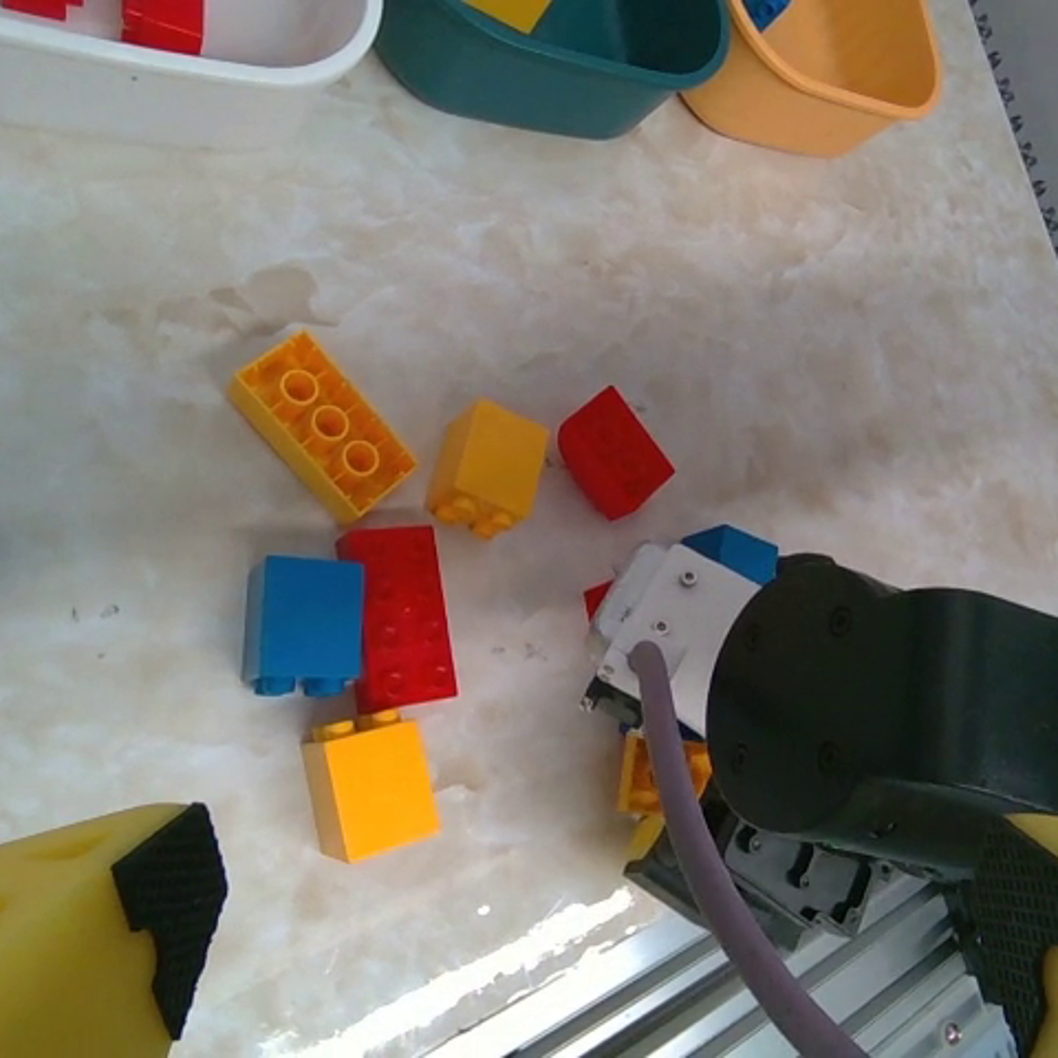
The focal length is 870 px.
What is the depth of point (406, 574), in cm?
31.0
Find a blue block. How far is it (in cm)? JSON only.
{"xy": [303, 624], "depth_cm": 27.6}
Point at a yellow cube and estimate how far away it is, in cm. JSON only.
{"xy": [369, 787], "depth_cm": 27.6}
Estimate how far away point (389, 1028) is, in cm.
29.3
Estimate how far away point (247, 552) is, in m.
0.302
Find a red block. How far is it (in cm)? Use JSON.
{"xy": [404, 613], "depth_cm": 30.6}
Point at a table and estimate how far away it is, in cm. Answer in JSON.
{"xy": [893, 331], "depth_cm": 52.4}
